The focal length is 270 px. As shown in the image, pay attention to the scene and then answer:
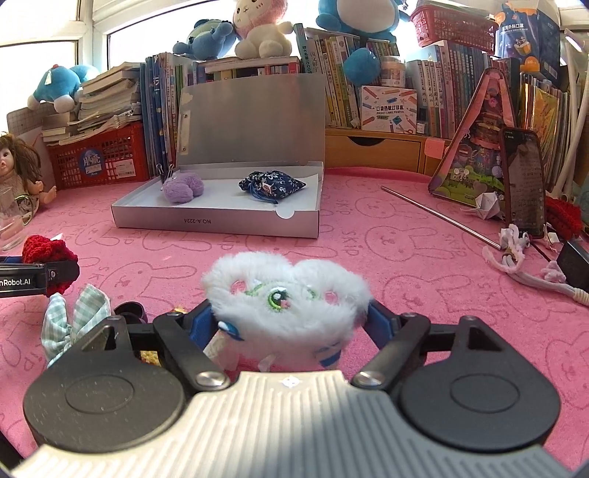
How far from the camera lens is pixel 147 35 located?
618 millimetres

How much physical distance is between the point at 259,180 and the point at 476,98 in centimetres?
37.5

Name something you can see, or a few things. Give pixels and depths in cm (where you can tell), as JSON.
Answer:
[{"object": "window", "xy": [44, 22]}, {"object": "plushies", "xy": [257, 33], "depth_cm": 50.2}]

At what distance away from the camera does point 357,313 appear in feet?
0.37

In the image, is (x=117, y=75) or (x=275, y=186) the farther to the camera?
(x=117, y=75)

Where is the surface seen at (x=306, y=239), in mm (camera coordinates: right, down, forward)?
(18, 7, 312)

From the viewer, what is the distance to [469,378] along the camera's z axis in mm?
48

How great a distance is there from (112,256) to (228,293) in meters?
0.25

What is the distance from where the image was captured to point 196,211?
0.32 meters

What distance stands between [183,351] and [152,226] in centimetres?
31.4

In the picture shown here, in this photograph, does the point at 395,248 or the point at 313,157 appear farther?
the point at 313,157

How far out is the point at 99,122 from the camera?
48.5 cm

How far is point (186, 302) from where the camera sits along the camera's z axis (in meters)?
0.22

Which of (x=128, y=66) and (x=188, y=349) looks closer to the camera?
(x=188, y=349)

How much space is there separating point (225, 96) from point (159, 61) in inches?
7.21

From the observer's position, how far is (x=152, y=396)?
0.05 meters

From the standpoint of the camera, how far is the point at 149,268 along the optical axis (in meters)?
0.26

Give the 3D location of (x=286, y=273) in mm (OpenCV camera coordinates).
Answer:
(-2, 18, 125)
